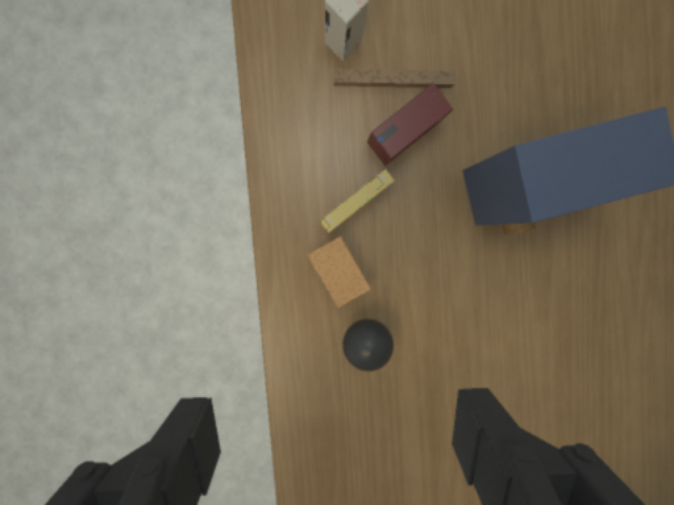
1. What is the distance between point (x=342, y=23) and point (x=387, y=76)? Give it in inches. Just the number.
2.4
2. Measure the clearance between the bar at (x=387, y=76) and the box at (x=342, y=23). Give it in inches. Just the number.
0.4
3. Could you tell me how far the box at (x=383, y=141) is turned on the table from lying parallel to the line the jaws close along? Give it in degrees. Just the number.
37
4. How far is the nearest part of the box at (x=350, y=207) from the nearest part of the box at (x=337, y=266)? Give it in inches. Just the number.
0.3
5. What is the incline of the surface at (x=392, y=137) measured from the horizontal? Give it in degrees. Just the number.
0
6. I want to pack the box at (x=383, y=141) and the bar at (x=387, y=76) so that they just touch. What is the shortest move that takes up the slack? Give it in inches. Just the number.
0.3
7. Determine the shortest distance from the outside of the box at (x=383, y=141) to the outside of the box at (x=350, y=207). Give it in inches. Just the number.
0.3
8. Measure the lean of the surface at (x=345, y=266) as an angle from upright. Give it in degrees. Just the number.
90
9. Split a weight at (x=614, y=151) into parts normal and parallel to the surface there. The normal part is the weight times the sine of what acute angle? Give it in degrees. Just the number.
90
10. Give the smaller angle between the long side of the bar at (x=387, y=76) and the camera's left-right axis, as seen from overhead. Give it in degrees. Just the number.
0
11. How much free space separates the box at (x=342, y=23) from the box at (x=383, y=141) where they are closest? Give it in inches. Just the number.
2.6
